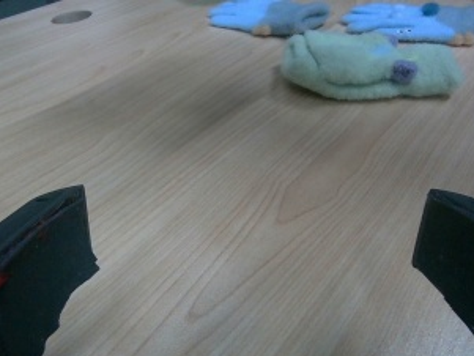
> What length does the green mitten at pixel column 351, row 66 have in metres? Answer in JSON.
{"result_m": 0.116}
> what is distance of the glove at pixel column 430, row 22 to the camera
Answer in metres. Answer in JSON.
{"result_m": 0.300}
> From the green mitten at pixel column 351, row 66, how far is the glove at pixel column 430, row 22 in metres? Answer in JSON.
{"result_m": 0.145}
